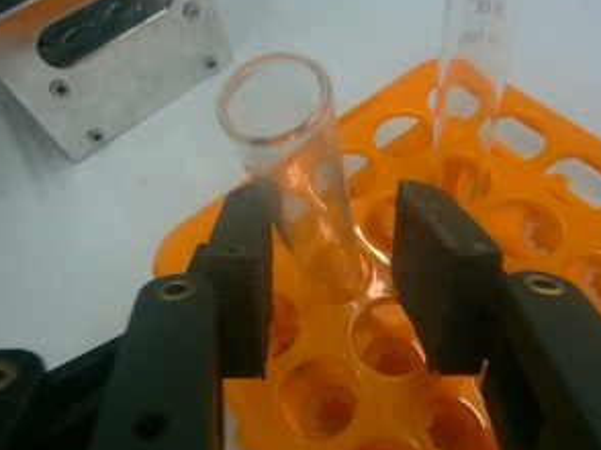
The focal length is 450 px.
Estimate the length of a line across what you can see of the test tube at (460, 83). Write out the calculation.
Physical size ≈ 1.5 cm
Endpoints: (439, 79), (501, 91)
Size in pixels = sqrt((501 - 439)^2 + (91 - 79)^2) = 63 px
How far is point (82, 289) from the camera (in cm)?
18.5
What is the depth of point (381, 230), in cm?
12.4
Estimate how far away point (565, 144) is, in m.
0.13
